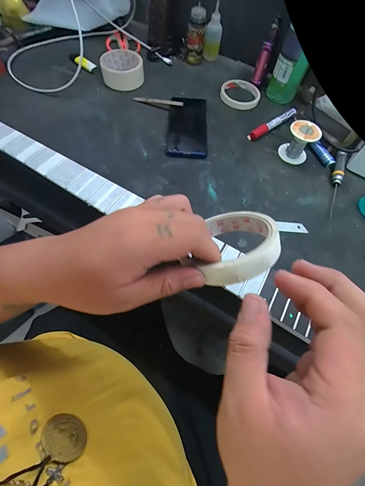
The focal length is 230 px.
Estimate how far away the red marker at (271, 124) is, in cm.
48.9
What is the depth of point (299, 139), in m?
0.41
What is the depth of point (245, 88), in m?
0.53
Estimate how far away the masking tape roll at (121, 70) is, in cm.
52.6
